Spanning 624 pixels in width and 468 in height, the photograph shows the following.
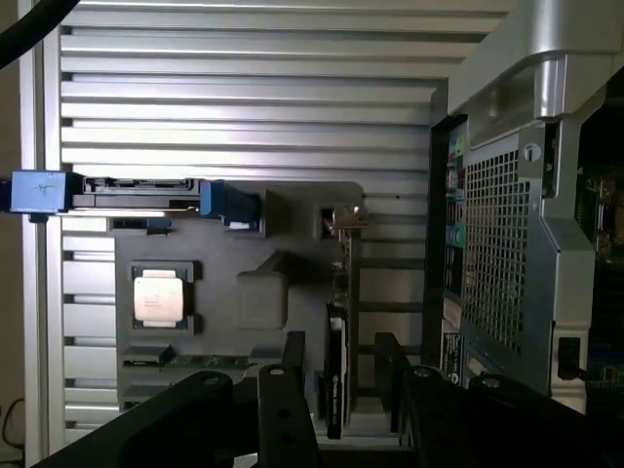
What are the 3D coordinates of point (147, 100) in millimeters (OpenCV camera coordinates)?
(-146, -122, 339)

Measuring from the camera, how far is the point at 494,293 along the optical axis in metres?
0.233

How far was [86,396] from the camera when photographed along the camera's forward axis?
354 mm

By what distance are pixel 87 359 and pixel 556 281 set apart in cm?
37.7

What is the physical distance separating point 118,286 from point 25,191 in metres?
0.175

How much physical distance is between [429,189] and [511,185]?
10.7 cm

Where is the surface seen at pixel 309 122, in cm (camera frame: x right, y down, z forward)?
(-0.2, -10.2, 33.8)

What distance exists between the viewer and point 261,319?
199 millimetres

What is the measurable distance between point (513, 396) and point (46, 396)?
412 mm

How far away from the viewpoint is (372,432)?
1.142ft

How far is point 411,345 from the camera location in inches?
13.63

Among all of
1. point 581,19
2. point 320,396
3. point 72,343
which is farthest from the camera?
point 72,343

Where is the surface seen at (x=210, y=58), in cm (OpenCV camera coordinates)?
(-8.9, -15.8, 33.5)

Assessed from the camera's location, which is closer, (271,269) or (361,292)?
(271,269)

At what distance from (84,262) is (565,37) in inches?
15.03

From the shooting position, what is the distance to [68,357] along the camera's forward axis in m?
0.352

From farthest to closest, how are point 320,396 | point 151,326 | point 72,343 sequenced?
point 72,343 > point 151,326 > point 320,396

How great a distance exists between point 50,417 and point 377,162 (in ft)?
1.261

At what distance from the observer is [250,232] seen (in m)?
0.318

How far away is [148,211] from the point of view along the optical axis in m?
0.188

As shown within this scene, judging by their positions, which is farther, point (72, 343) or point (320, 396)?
point (72, 343)

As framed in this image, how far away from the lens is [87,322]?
35.0 cm
